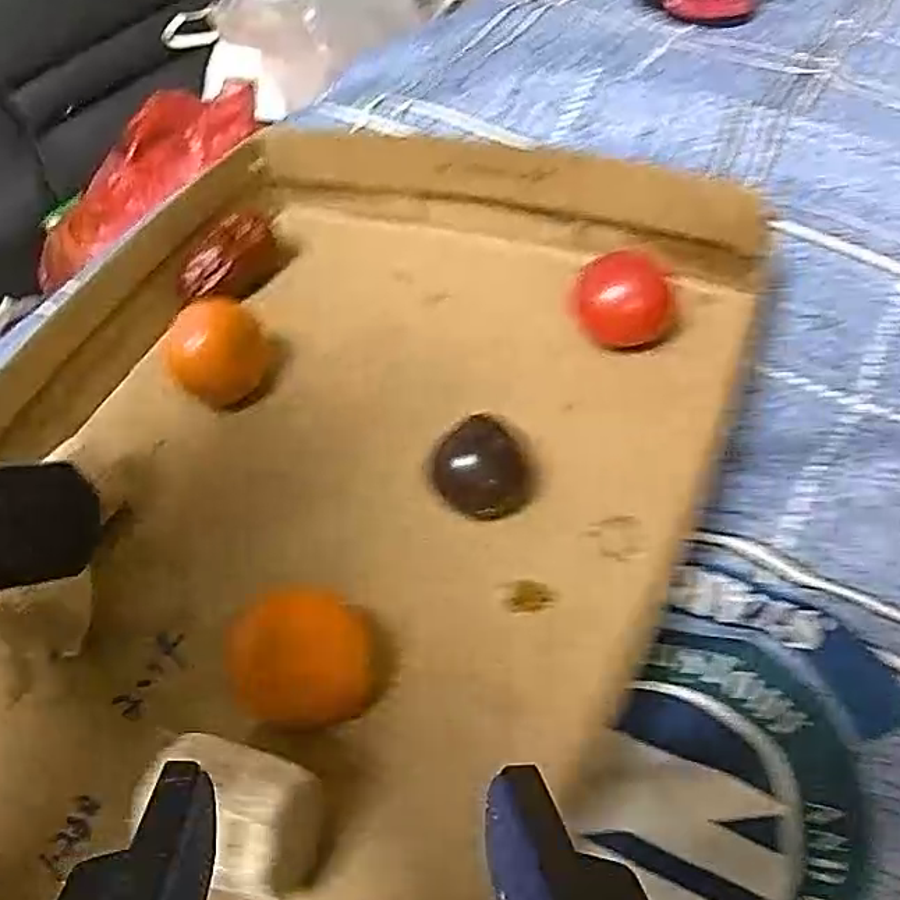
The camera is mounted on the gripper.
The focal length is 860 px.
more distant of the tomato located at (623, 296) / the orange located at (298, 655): The tomato
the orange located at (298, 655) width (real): 34 mm
